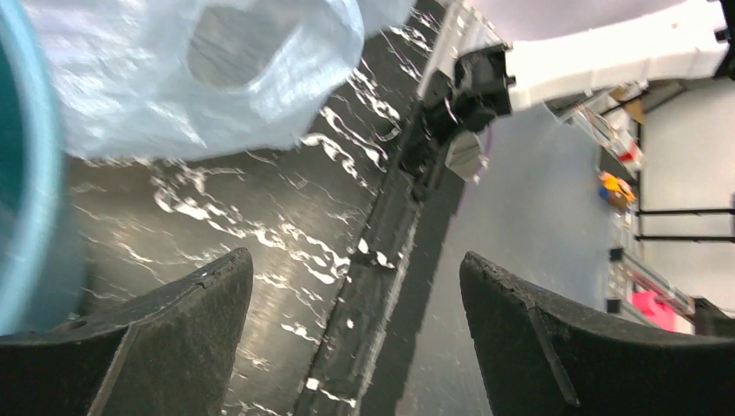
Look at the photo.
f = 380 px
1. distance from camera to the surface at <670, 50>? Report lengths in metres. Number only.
0.371
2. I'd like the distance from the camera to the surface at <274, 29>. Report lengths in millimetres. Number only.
253
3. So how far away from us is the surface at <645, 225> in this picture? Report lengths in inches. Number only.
88.8
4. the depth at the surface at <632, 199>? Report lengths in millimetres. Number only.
784
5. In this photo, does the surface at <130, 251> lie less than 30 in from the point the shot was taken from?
yes
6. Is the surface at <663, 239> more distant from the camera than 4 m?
no
